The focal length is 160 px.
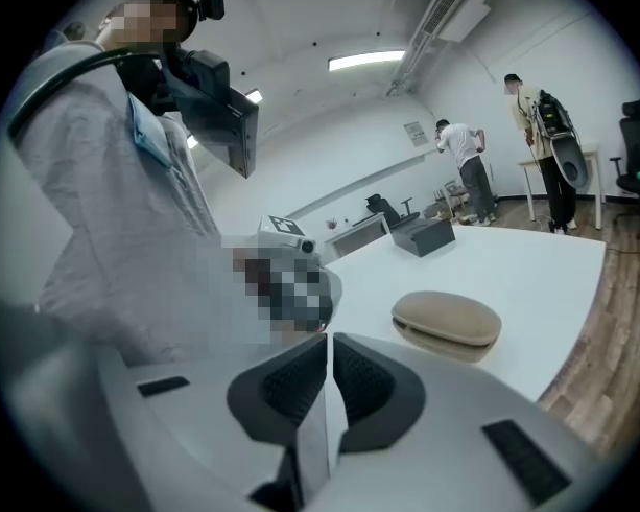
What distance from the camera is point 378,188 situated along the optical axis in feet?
9.343

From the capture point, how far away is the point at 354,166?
2754 mm

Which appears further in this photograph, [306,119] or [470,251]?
[306,119]

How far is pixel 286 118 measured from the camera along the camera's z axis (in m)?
2.353

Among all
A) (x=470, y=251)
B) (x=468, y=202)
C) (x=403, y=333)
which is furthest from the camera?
(x=468, y=202)

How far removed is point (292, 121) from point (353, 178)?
1.638m

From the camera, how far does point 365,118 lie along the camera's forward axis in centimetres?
249.5

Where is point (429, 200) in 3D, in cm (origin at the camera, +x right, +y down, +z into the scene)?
(234.8, -120.3, 284.7)

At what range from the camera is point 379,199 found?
2.762 metres

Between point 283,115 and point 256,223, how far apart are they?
2121mm

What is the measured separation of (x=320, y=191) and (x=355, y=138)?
1.301 metres

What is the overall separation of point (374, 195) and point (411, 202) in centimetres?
87.7

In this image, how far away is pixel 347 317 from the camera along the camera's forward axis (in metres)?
0.366

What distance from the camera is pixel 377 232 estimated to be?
2857 millimetres

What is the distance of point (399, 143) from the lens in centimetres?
260.0

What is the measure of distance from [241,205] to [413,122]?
160.64 inches

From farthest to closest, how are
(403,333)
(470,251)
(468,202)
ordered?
1. (468,202)
2. (470,251)
3. (403,333)

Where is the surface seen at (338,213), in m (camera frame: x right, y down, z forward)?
(0.363, -0.824, 2.983)

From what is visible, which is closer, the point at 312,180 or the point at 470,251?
the point at 470,251

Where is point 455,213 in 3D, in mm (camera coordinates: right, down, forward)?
(2825, -882, 2590)

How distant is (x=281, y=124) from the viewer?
8.036ft

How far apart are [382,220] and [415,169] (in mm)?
1705

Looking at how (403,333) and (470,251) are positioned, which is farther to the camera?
(470,251)
